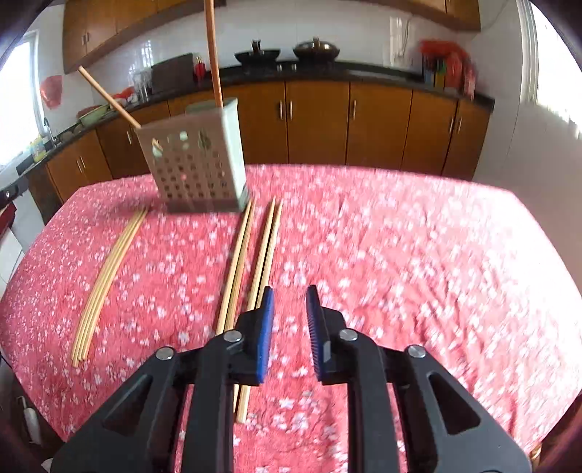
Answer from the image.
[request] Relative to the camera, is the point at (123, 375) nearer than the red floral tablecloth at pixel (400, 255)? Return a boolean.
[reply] true
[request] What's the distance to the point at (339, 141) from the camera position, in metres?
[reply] roughly 1.34 m
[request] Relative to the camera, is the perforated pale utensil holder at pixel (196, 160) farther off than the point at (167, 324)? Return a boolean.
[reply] true
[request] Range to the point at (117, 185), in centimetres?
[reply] roughly 41 cm
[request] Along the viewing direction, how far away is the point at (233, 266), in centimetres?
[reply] roughly 23 cm
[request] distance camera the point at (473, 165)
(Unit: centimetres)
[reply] roughly 132 cm
